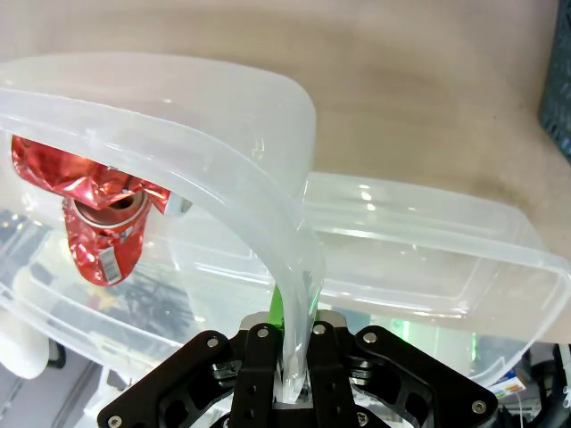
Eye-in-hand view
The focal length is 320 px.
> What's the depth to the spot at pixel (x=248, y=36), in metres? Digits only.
0.229
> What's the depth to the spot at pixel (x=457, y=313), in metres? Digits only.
0.350
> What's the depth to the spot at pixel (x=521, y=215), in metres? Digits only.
0.252
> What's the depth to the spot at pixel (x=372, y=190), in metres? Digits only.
0.284
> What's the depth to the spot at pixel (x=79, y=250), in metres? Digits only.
0.209
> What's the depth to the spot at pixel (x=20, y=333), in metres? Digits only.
0.448
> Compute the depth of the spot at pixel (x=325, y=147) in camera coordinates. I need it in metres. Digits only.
0.274
